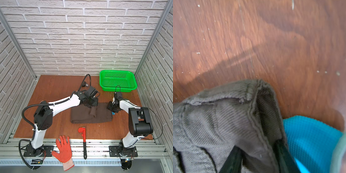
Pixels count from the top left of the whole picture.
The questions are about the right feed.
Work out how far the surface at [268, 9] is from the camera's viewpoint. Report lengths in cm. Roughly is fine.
8 centimeters.
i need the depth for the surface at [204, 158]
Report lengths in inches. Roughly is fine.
4 inches.
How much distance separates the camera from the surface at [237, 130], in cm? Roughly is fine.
7 centimeters.
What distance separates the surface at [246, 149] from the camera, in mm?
72 millimeters.
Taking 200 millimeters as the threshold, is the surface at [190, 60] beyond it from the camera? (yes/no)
No.
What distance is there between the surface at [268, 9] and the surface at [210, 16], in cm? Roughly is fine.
5 centimeters.
